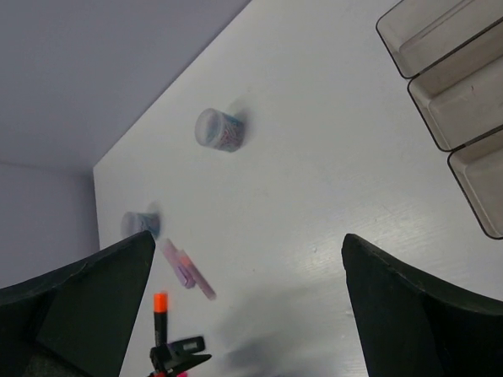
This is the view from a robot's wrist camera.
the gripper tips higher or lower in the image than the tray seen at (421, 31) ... Lower.
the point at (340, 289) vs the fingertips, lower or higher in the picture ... Lower.
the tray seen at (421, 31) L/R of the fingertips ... Right.
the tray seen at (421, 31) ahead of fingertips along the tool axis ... 0.29 metres.
